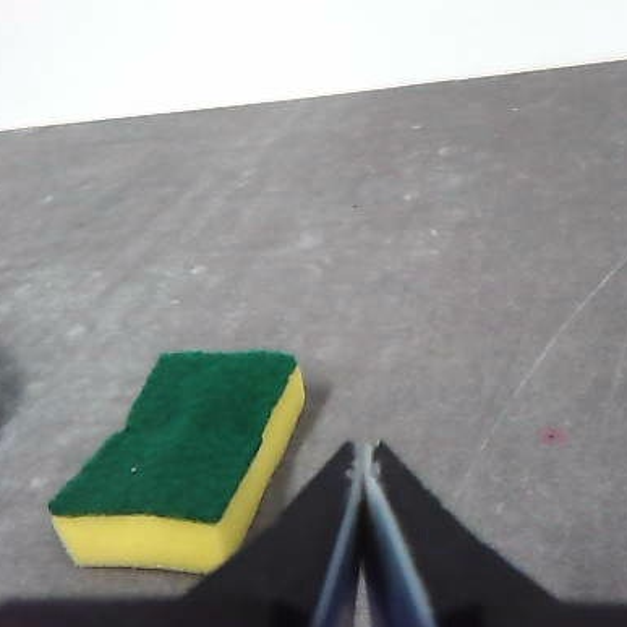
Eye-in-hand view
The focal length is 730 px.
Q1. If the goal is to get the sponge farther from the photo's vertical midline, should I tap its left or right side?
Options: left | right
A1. right

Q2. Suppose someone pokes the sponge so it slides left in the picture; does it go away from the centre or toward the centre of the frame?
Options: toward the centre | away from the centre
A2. away from the centre

